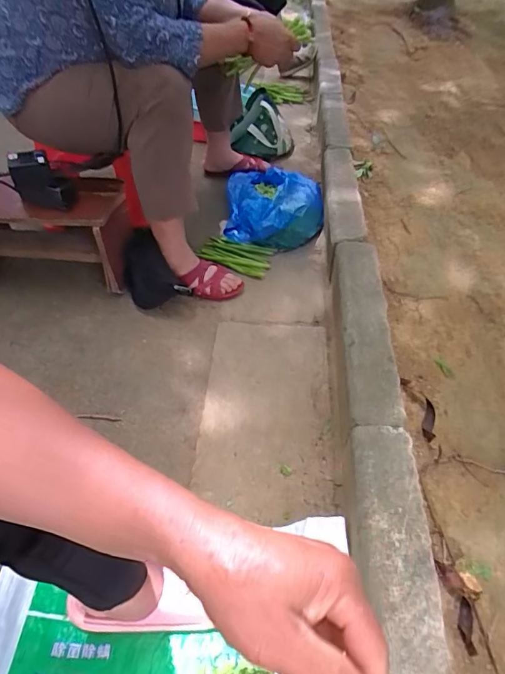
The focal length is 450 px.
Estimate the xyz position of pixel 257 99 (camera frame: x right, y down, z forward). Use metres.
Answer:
(0.016, -0.809, 1.534)

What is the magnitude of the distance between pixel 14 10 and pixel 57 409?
39.49 inches

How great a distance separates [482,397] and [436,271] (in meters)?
0.387

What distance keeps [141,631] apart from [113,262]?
2.508 feet

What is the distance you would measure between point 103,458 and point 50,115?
3.388 ft

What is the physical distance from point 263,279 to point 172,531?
97.5cm

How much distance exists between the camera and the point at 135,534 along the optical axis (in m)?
0.237

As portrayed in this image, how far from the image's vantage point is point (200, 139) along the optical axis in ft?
5.518

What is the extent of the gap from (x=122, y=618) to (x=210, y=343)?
55.6cm

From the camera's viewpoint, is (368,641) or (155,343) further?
(155,343)

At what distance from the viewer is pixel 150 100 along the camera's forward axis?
33.35 inches

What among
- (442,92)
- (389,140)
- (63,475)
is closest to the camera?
(63,475)

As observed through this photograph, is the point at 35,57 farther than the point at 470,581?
Yes

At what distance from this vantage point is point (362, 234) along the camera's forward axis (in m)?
1.079

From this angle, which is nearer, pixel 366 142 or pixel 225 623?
pixel 225 623

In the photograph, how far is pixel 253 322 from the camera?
106.9cm

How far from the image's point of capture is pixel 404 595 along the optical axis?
1.819 feet

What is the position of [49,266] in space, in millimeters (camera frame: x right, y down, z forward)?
(-513, -179, 1135)

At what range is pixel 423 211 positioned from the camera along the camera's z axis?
1.355 meters

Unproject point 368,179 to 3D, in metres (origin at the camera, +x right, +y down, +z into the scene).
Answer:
(0.397, -0.540, 1.541)

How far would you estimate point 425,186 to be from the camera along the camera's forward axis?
4.642ft

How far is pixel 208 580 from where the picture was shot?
215mm

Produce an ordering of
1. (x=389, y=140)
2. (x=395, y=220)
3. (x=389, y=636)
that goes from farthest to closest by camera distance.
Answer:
(x=389, y=140) > (x=395, y=220) > (x=389, y=636)
